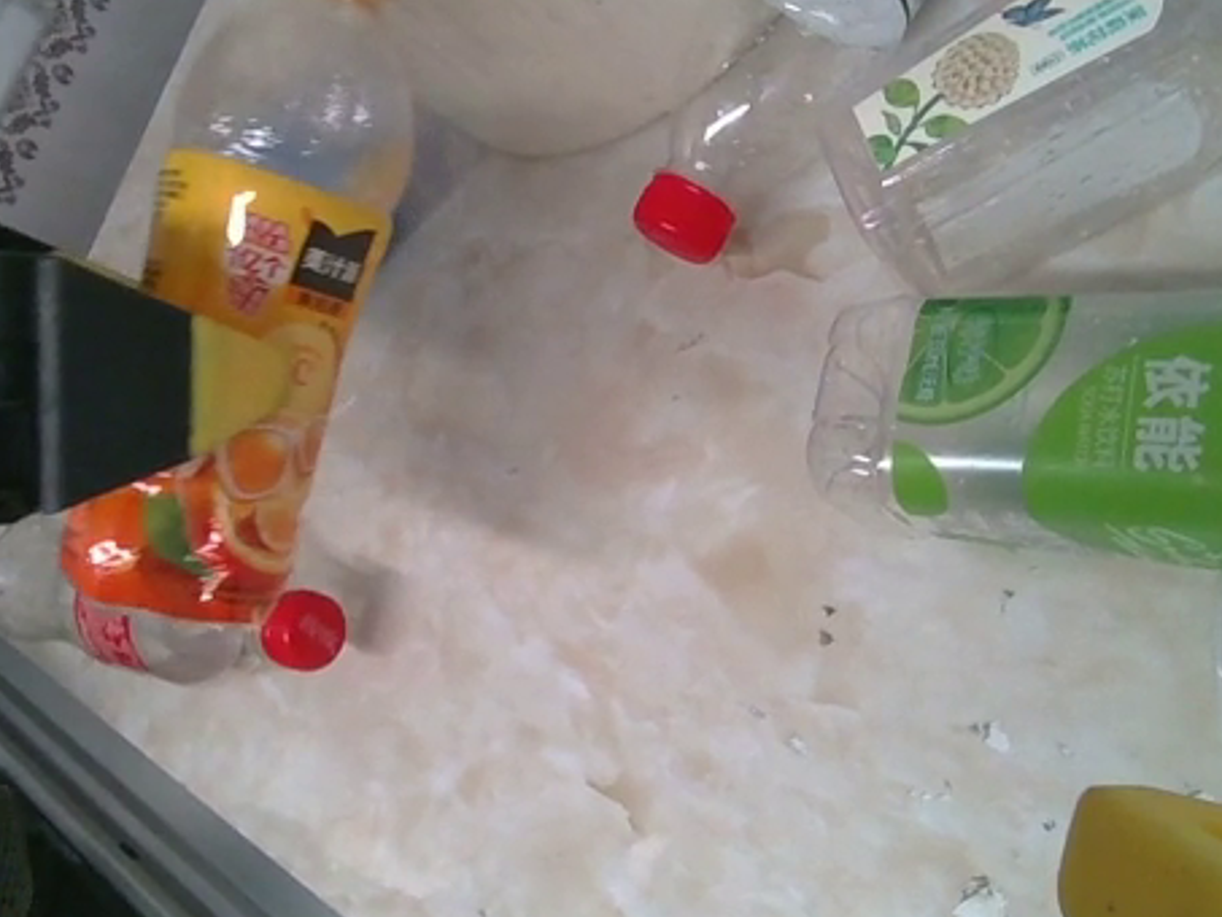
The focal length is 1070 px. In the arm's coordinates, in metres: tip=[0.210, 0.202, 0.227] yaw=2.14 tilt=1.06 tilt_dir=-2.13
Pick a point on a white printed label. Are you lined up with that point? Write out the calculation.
White printed label: at (1085, 12)
Spot straight below the gripper: (1097, 914)
Error right in the image ~ 0.055 m
Error up in the image ~ 0.201 m
Image right, in the arm's axes = (cos(yaw), sin(yaw)) = (cos(2.14), sin(2.14)) = (-0.539, 0.842)
Image up, in the arm's axes = (-sin(yaw), cos(yaw)) = (-0.842, -0.539)
Move = error right * image right + error up * image up = 0.055 * (-0.539, 0.842) + 0.201 * (-0.842, -0.539) = (-0.199, -0.062) m
Goal = tip + move = (0.210, 0.202) + (-0.199, -0.062) = (0.011, 0.140) m
Distance to move = sqrt((-0.199)**2 + (-0.062)**2) = 0.208 m
Lined up (within 0.02 m)? 0.208 >= 0.02, so no
